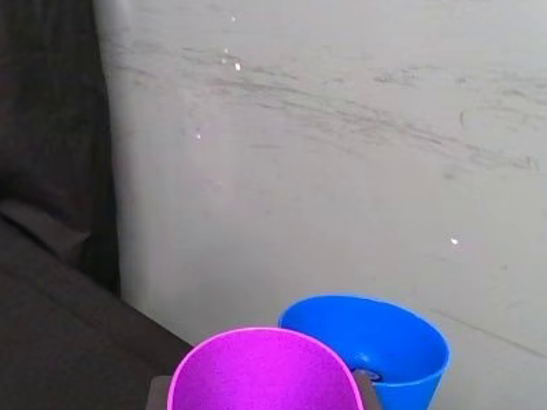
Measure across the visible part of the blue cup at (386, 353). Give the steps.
True size ≈ 7.2 cm
Edge pixels: (324, 295), (432, 396)
Apparent size = √((432 - 324)² + (396 - 295)²) = 148 px
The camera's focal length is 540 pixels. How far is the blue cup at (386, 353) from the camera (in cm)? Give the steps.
Depth = focal length × true size / apparent size = 540 × 7.2 / 148 = 26.3 cm
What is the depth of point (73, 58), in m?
0.760
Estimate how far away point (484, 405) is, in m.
0.587
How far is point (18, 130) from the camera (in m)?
0.722
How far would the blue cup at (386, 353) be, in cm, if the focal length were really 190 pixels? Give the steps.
Depth = focal length × true size / apparent size = 190 × 7.2 / 148 = 9.2 cm
